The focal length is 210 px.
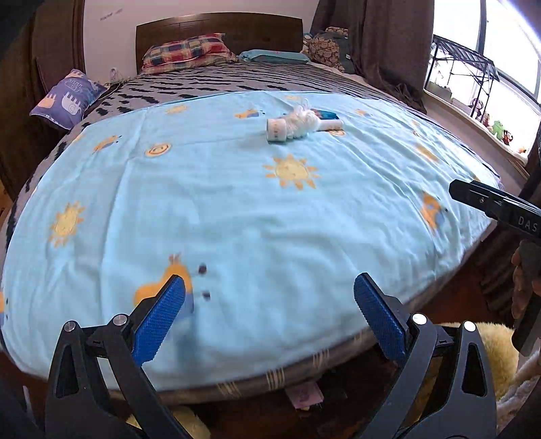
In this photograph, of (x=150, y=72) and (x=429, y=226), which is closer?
(x=429, y=226)

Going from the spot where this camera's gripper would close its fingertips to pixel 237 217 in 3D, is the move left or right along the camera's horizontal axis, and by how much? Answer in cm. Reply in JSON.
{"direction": "left", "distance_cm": 2.9}

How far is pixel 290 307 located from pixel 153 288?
0.099 meters

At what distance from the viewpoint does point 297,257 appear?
155 millimetres

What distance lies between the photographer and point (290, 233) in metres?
0.170

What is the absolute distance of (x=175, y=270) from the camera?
0.455 feet

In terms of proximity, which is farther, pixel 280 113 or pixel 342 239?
pixel 280 113

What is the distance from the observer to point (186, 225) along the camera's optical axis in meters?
0.168

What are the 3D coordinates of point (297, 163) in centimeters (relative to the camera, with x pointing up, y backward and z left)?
(6.6, -24.5, -3.1)

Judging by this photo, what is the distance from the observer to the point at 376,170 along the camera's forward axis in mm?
245

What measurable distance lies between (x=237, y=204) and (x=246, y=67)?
116.4cm

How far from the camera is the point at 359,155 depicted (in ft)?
0.893

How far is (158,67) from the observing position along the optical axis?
38.08 inches

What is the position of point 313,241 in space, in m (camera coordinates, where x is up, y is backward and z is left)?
(-0.019, -0.165, -0.034)

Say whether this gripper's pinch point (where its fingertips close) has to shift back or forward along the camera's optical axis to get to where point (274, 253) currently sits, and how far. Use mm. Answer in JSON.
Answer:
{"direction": "forward", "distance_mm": 26}

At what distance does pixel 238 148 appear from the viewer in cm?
26.4

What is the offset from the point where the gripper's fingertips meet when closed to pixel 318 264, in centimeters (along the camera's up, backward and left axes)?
(0.0, -2.2, -3.6)

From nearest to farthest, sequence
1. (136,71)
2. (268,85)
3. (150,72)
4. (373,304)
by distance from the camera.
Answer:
1. (373,304)
2. (268,85)
3. (150,72)
4. (136,71)

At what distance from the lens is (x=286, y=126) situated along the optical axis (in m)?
0.270

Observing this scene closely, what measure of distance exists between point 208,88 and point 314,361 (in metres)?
0.701

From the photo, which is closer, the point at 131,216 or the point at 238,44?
the point at 131,216

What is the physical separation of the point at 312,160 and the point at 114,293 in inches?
9.99

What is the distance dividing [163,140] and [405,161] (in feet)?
1.246

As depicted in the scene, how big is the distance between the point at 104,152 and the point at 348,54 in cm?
177.5

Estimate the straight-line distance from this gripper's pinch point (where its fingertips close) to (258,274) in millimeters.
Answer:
18

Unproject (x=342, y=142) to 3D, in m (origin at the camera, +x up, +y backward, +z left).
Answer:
(0.117, -0.295, -0.111)

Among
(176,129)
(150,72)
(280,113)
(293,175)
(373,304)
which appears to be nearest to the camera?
(373,304)
